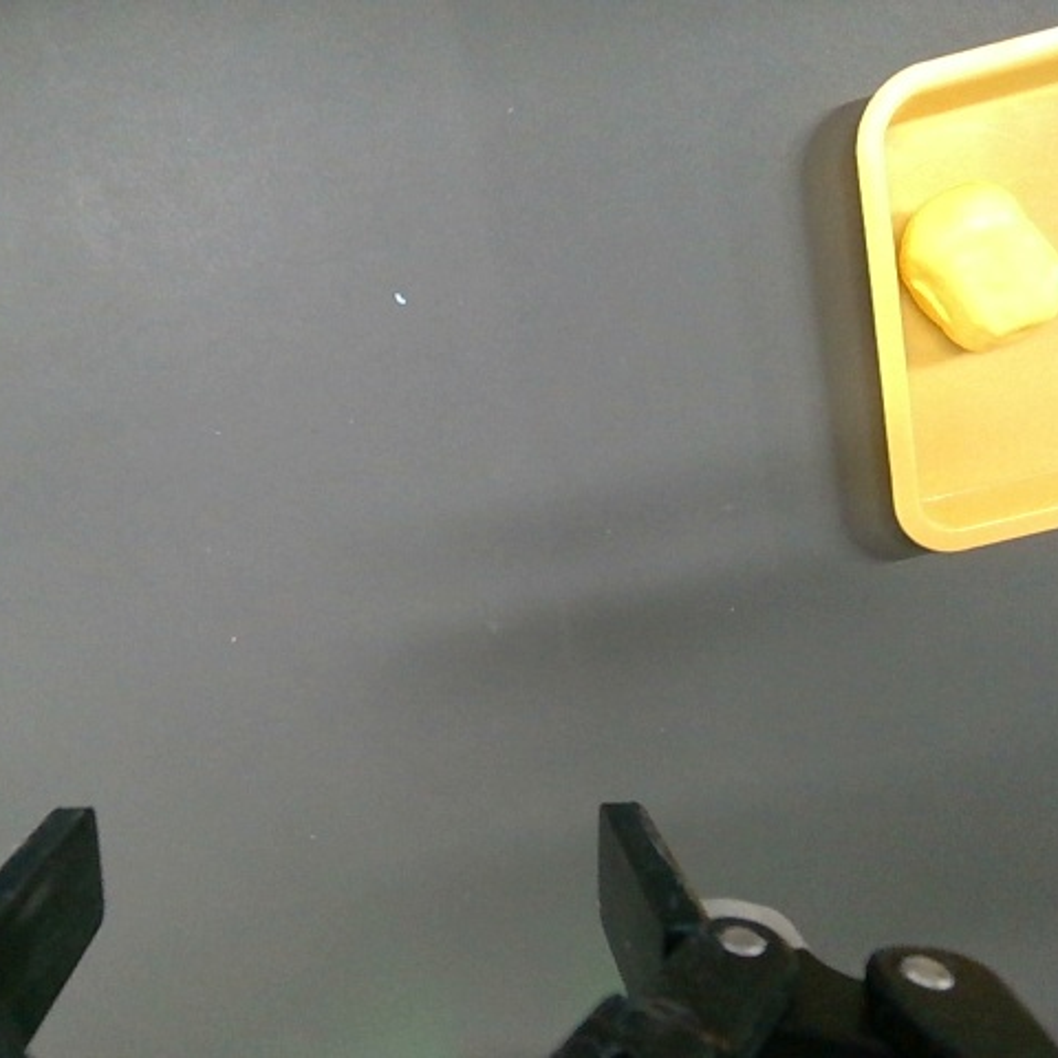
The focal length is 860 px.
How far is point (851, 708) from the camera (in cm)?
54.7
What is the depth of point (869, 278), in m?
0.481
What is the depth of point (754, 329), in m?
0.488
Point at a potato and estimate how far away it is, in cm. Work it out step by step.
Location: (984, 261)
Opposite edges: (926, 201), (1028, 328)
Size in pixels = sqrt((1028 - 926)**2 + (328 - 201)**2) = 163 px
Real size ~ 8.6 cm
Distance = focal length * real size / size in pixels = 860 * 8.6 / 163 = 45.4 cm
